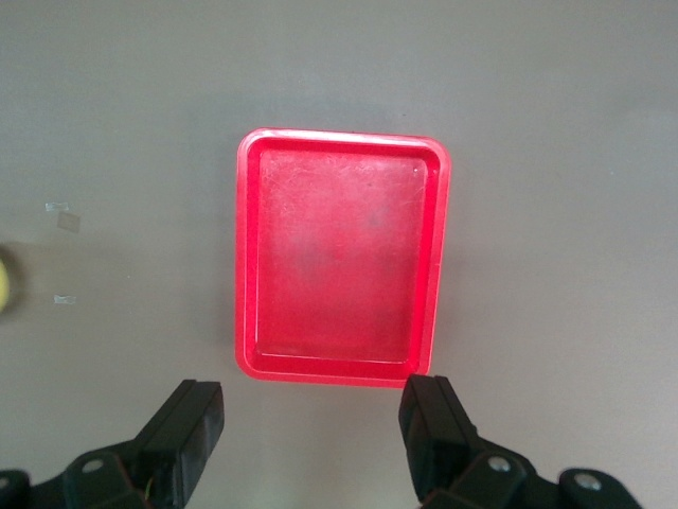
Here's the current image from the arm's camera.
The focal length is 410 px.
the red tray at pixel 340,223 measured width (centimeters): 26.5
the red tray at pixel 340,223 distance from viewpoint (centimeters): 55.2
